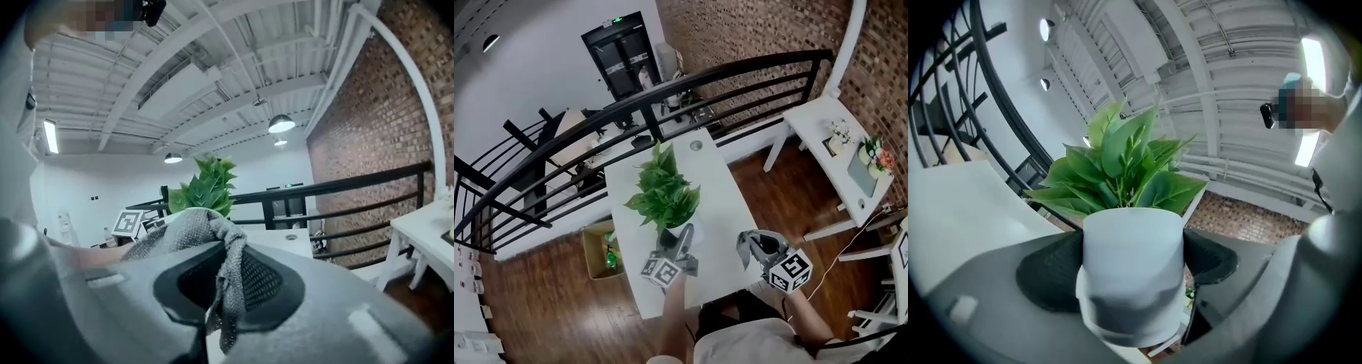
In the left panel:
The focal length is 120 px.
Prompt: Given the point at <167, 155> and the point at <194, 152>, return the one farther from the camera.
Response: the point at <194, 152>

Prompt: Which is nearest the camera out of the point at <140, 151> and the point at <141, 119>?
Response: the point at <141, 119>

Prompt: Identify whichever of the point at <166, 133> and the point at <155, 187> lies farther from the camera.
Response: the point at <155, 187>

Prompt: From where this photo was taken, how far away is the point at <214, 109>?
Response: 2.77 m

Prompt: I want to know how far the point at <141, 119> is from the point at <166, 133>.
Response: 1.19 m

